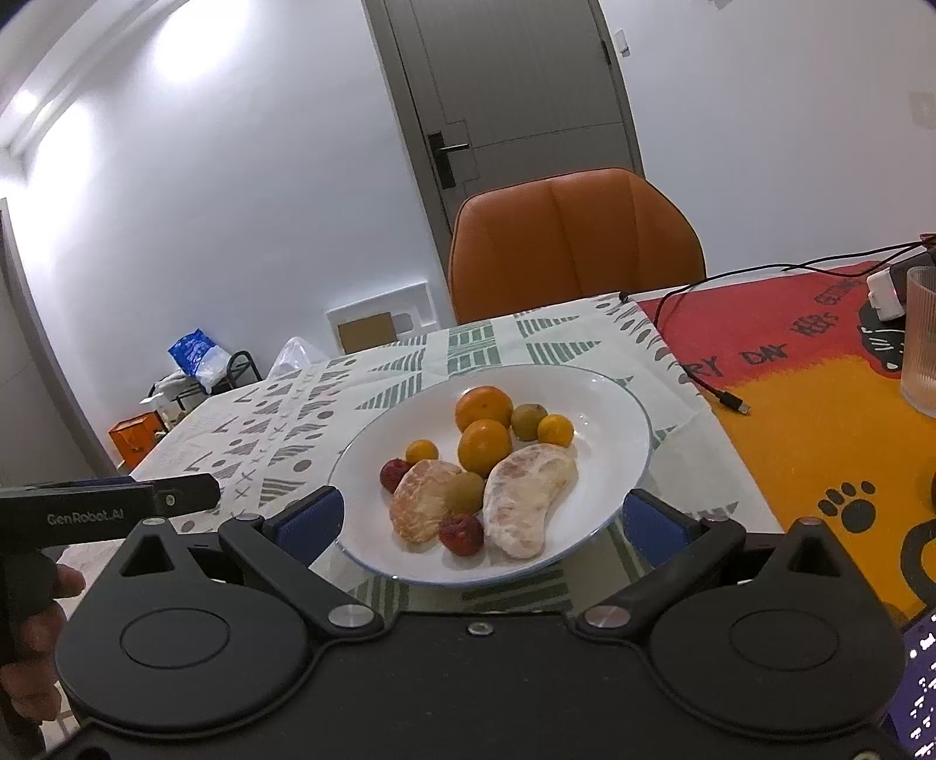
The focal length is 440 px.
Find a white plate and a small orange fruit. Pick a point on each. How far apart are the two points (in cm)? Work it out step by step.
White plate: at (612, 425), depth ≈ 26.7 cm
Small orange fruit: at (485, 444), depth ≈ 27.3 cm
Difference across the image ≈ 8.1 cm
Depth difference = 27.3 - 26.7 = 0.6 cm
Straight-line distance = √(difference across the image² + depth difference²) = √(8.1² + 0.6²) = 8.1 cm
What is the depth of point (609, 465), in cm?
24.9
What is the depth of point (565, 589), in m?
0.201
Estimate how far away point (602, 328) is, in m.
0.451
